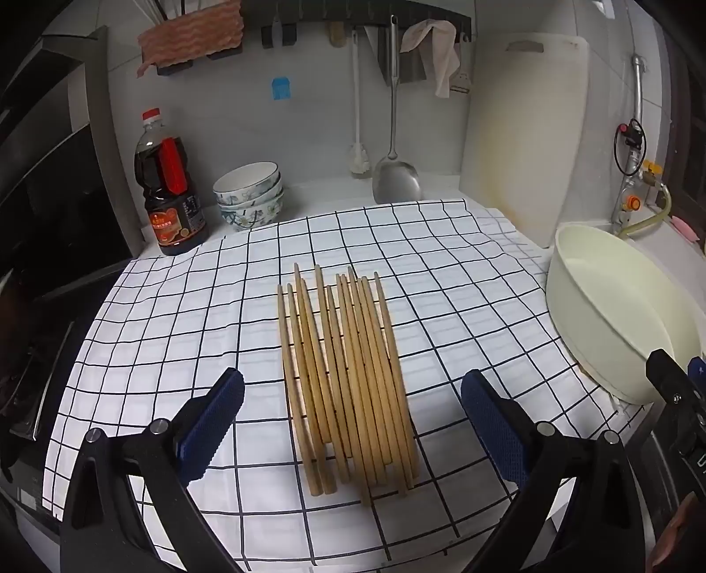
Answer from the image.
Of the steel spatula at pixel (394,176) and the checked cloth at pixel (176,308), the lower depth value goes to the checked cloth.
Along the camera's viewing axis, the white cutting board at pixel (524,132) is 34 cm out.
Along the camera's viewing axis, the soy sauce bottle at pixel (170,189) is 33 cm out.
The segment joining the white cutting board at pixel (524,132) and the soy sauce bottle at pixel (170,189) has a length of 60 cm.
The distance between the camera and point (381,173) comes out to 43 cm.
The distance from the camera to point (300,440) is 18 cm.
Along the camera's viewing axis, point (500,301) is 29 cm out.
Point (336,244) lies at roughly 38 cm from the camera.
